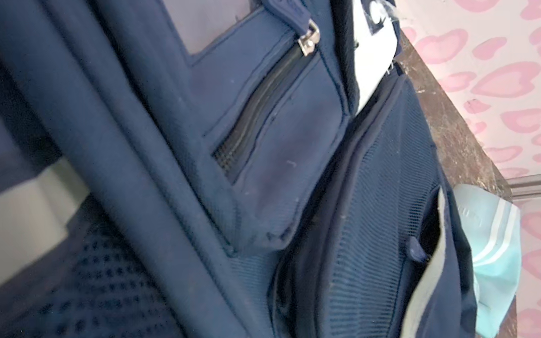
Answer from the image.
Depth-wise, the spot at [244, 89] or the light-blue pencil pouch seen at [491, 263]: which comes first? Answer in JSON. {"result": "spot at [244, 89]"}
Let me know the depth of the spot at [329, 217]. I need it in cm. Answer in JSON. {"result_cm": 15.1}
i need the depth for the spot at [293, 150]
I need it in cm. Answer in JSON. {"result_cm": 13.8}
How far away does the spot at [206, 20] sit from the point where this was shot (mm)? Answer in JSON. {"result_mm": 111}
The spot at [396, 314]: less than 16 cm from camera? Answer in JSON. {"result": false}
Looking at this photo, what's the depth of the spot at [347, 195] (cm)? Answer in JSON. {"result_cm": 16.2}
